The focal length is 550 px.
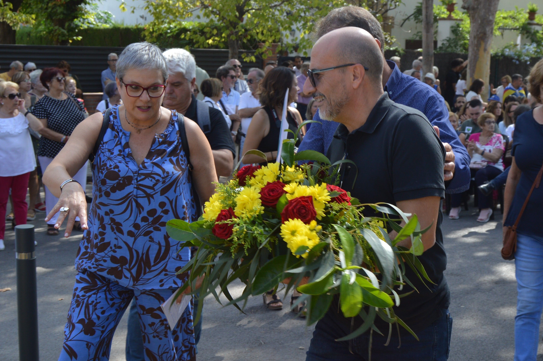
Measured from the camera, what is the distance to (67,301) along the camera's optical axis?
212 inches

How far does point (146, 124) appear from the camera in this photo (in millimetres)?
2812

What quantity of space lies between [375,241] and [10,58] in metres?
15.9

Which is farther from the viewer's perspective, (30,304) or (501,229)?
(501,229)

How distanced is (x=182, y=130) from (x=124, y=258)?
0.73 m

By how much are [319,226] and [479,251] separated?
5964 mm

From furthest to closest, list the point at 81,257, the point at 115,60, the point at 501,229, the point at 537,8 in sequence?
1. the point at 537,8
2. the point at 115,60
3. the point at 501,229
4. the point at 81,257

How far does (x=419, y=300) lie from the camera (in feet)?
6.98

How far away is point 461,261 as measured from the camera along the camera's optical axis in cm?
672

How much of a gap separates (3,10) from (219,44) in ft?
22.9

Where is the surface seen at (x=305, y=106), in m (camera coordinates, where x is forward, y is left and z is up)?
(10.46, -0.65, 1.41)

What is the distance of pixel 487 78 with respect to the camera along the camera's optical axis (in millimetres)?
17166

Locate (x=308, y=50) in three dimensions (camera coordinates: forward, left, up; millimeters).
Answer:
(22311, -1502, 5284)

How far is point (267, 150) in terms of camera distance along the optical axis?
16.9ft

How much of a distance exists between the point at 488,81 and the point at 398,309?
1690cm

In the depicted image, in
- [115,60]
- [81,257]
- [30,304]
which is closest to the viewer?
[81,257]

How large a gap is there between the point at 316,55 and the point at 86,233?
148 centimetres

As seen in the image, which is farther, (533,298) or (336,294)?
(533,298)

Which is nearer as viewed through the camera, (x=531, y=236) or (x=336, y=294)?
(x=336, y=294)

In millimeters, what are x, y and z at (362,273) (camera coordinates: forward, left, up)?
(1733, -285, -290)

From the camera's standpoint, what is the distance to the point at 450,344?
4.60 m

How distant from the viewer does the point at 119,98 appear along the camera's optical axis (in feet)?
26.7

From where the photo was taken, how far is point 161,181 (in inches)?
108
